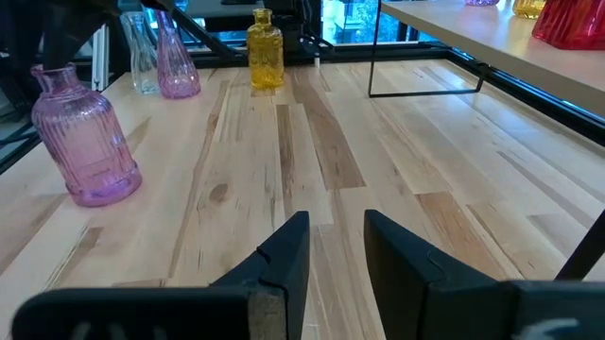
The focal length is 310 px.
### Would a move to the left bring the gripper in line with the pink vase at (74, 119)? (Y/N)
Y.

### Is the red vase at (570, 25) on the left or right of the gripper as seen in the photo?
Hmm, right.

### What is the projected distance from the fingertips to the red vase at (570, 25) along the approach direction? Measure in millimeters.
140 millimeters along the approach axis.

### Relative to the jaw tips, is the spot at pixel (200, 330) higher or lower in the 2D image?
The spot at pixel (200, 330) is lower in the 2D image.

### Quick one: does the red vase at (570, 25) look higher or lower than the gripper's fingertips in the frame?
The red vase at (570, 25) is higher in the frame.

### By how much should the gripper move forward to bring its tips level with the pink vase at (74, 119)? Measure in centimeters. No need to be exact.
Estimated 16 centimeters.

